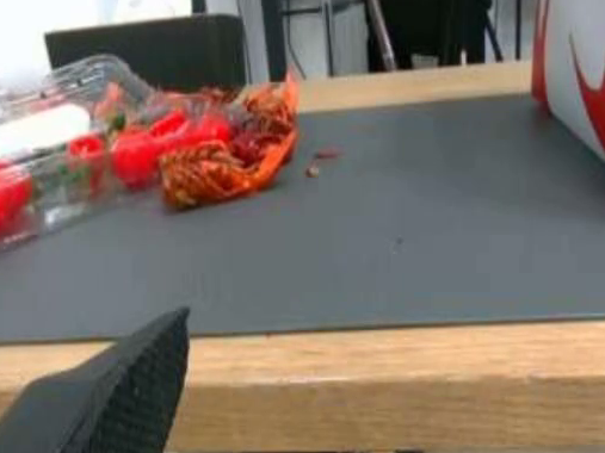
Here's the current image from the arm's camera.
### Tell me if point (284, 109) is beyond 0.97 m from the camera.
no

### Depth-wise, how much farther is point (267, 354) than point (462, 419) in m? No need to be exact.
0.03 m

### Which one's nearer, point (168, 192) or point (335, 138)?
point (168, 192)

### Please tell me the depth of point (300, 53) as seen from the camera. Use m. No need to be exact.
2.00 m

### What's the distance to point (332, 273) from the camera position in m? No need to be exact.
0.26 m

